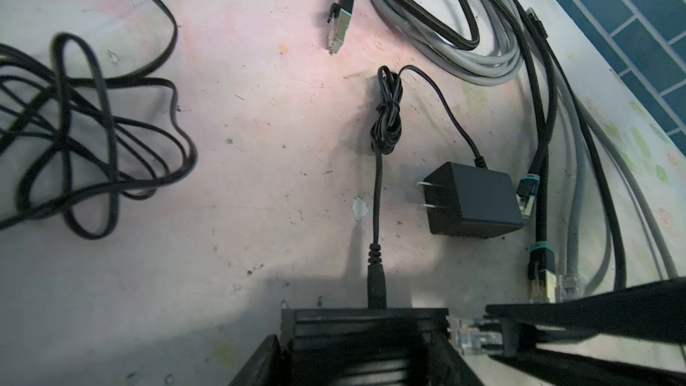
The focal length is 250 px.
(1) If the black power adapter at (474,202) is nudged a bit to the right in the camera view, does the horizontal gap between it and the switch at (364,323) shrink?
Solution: No.
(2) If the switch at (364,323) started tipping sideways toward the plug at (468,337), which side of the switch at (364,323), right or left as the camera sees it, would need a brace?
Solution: Right.
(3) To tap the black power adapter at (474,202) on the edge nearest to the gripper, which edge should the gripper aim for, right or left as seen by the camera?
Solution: Left.
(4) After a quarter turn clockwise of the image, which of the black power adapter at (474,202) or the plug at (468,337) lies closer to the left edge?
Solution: The plug.
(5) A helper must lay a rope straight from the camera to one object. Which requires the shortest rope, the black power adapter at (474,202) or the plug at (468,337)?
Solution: The plug.
